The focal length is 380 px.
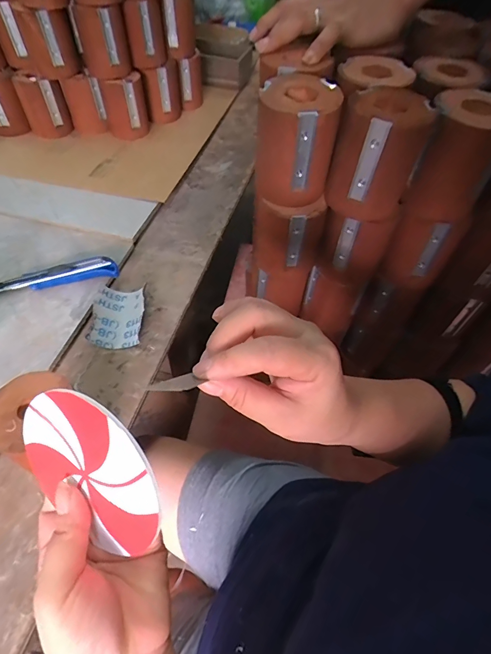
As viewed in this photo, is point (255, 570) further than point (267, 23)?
No

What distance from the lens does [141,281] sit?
0.555 m

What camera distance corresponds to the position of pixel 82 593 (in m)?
0.192

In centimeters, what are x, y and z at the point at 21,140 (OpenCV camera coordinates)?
(-43.5, -36.3, 73.7)

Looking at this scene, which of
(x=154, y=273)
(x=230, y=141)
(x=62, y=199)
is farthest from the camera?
(x=230, y=141)

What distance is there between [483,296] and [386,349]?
15.9 cm

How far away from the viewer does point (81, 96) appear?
0.723 meters

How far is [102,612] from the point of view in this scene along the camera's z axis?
0.192 m

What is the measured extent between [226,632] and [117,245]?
1.609 ft

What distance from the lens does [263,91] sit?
36.2 cm

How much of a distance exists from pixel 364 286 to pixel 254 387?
1.083ft

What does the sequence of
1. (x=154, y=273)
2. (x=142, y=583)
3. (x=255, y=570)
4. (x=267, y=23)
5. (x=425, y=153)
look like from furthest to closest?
(x=154, y=273) > (x=267, y=23) > (x=425, y=153) > (x=255, y=570) > (x=142, y=583)

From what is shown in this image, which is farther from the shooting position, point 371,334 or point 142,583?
point 371,334

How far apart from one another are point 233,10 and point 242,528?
1.408 m

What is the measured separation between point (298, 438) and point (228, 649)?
0.194m

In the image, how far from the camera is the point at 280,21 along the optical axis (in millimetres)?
415

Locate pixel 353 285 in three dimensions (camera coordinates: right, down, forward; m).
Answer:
(0.138, -0.053, 0.487)

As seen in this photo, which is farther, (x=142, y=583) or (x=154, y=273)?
(x=154, y=273)

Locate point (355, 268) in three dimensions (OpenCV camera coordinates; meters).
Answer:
(0.135, -0.072, 0.467)

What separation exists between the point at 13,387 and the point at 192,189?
1.562 feet

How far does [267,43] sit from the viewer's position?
406 mm

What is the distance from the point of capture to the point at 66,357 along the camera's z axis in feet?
1.577

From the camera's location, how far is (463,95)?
1.203ft
